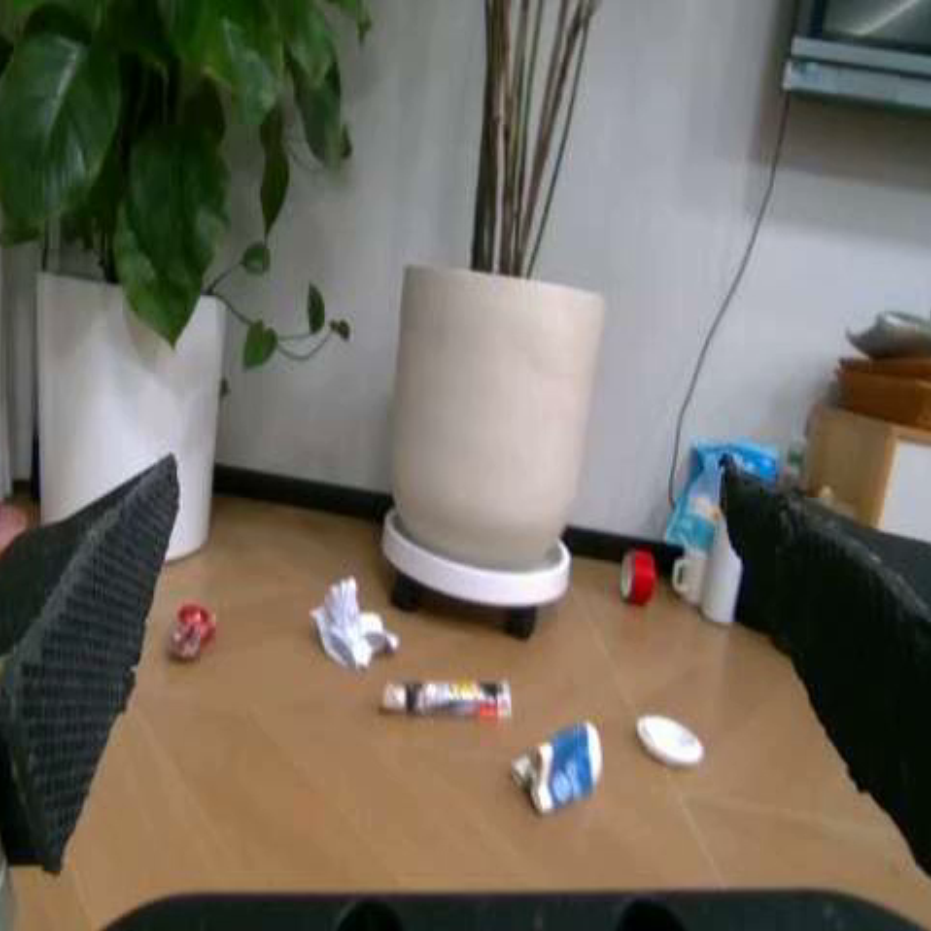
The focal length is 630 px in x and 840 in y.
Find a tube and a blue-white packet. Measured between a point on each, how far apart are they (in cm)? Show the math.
Tube: pixel (446, 700), depth ≈ 94.7 cm
Blue-white packet: pixel (554, 762), depth ≈ 81.4 cm
Offset in the image plane ≈ 13.0 cm
Depth offset = 94.7 - 81.4 = 13.3 cm
Straight-line distance = √(offset in the image plane² + depth offset²) = √(13.0² + 13.3²) = 18.6 cm
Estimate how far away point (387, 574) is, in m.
1.400
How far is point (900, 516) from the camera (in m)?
1.310
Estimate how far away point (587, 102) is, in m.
1.533
